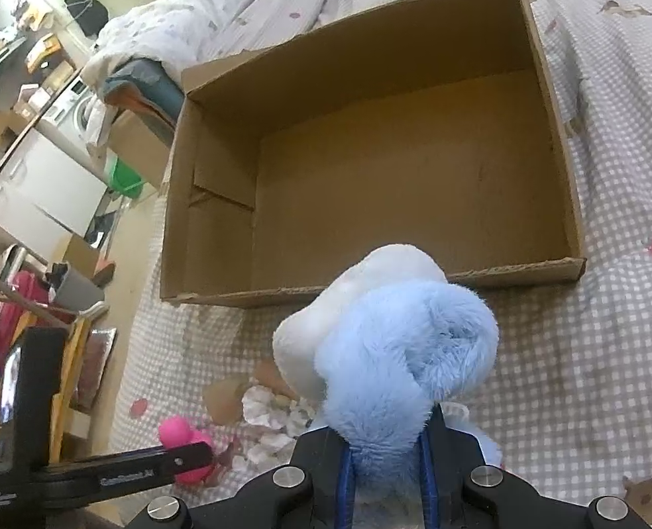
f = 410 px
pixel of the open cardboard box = x=392, y=156
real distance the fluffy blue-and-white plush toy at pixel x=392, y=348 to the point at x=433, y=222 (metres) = 0.21
